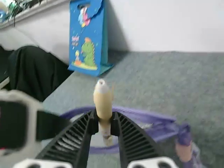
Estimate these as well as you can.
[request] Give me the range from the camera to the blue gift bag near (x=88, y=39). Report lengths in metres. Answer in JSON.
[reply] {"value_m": 0.544}
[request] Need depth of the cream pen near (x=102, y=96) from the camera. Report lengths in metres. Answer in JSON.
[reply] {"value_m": 0.100}
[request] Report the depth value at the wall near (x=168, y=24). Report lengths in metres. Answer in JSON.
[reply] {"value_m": 0.430}
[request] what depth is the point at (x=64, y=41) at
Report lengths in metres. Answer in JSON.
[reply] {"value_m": 0.856}
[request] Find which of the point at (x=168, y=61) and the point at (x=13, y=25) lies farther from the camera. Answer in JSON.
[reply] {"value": "point at (x=13, y=25)"}
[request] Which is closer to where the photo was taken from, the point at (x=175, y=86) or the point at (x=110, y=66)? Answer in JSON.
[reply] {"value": "point at (x=175, y=86)"}
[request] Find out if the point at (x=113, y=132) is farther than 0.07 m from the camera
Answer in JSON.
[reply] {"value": true}
